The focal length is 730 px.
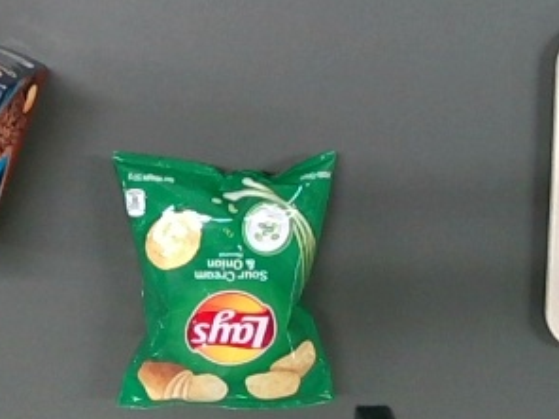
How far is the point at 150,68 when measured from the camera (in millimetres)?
529

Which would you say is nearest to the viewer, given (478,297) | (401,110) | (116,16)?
(116,16)

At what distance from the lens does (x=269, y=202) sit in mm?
512

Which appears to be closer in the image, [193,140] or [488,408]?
[193,140]

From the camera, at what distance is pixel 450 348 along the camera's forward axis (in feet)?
2.021

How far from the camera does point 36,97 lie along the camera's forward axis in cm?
52.0

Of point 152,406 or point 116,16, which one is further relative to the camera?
point 152,406

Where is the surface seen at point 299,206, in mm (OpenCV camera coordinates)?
(13, -2, 524)

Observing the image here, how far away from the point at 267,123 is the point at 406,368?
0.764ft

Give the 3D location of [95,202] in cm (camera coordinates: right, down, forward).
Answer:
(-14.3, -0.5, 55.5)

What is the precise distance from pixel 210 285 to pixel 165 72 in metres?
0.159

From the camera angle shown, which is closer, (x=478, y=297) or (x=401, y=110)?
(x=401, y=110)

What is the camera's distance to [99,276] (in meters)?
0.569

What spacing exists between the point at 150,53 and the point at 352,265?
0.227m

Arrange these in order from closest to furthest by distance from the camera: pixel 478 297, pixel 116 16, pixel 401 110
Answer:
pixel 116 16 < pixel 401 110 < pixel 478 297

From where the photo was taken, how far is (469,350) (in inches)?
24.33

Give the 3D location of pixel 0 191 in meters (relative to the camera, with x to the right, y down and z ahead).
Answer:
(-0.207, -0.013, 0.523)

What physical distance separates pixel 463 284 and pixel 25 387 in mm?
361

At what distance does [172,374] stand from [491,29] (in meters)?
0.344

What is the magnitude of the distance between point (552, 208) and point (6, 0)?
43.7cm

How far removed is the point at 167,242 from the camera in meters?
0.511

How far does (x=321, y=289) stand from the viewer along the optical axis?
23.31 inches

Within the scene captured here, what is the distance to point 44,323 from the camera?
0.572 m
